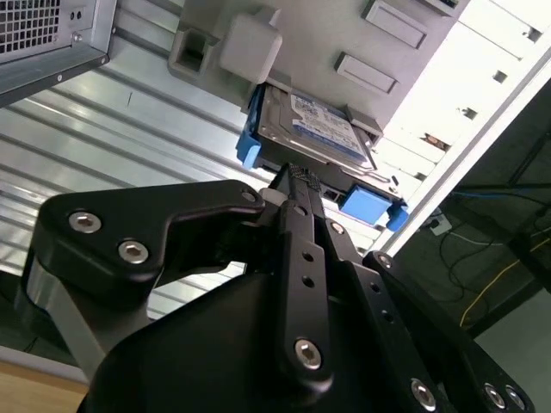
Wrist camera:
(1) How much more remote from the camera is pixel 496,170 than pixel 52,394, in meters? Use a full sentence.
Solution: Pixel 496,170 is farther from the camera than pixel 52,394 by 0.32 metres.
